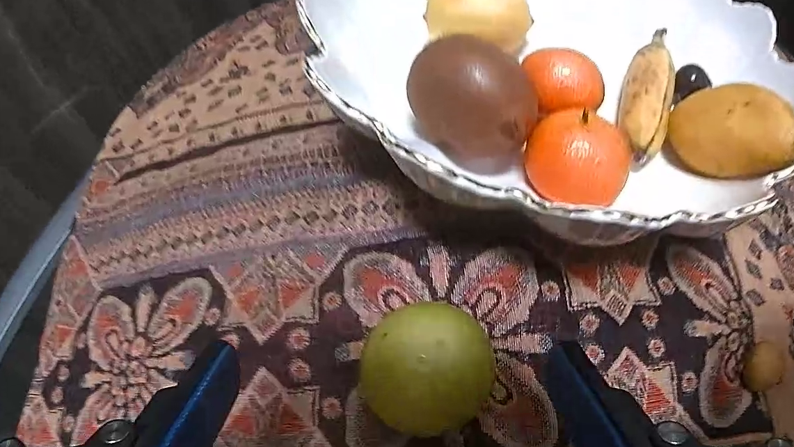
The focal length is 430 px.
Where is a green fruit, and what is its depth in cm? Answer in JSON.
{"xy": [429, 366], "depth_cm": 12.6}
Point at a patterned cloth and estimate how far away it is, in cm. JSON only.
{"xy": [236, 216], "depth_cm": 21.2}
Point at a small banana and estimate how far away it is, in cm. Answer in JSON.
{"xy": [649, 81], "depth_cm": 18.6}
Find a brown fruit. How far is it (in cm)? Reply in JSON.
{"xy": [472, 99], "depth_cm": 16.3}
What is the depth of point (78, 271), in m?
0.20
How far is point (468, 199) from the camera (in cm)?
14.5
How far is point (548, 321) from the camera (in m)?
0.17
